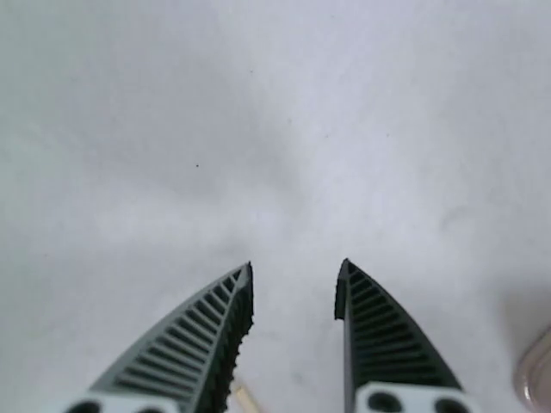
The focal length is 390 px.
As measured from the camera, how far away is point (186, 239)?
0.156m

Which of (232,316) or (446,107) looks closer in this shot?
(232,316)

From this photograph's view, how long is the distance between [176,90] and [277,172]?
0.163 ft

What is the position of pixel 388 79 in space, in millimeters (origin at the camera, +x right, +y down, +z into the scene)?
(46, -51, 156)

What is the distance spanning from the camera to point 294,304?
0.162 m

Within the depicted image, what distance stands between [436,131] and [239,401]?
13.8 cm

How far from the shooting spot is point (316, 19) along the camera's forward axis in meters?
0.151

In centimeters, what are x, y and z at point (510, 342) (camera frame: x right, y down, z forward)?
(10.5, 6.0, 17.3)

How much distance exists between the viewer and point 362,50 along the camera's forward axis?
0.153 meters

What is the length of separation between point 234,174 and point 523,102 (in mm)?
122

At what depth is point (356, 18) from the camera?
5.98 inches

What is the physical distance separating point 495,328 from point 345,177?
0.095 meters

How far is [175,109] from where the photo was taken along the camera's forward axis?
0.150 meters

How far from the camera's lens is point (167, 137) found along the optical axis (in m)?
0.151

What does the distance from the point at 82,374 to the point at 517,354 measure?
0.614 ft

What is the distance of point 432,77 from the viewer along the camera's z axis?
0.157m

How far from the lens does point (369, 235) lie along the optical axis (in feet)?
0.531

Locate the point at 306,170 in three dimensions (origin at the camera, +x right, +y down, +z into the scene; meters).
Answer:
(0.013, -0.015, 0.157)

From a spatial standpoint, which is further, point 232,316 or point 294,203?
point 294,203

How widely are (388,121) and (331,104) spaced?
0.96 inches

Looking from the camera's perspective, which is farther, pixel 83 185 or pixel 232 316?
pixel 83 185
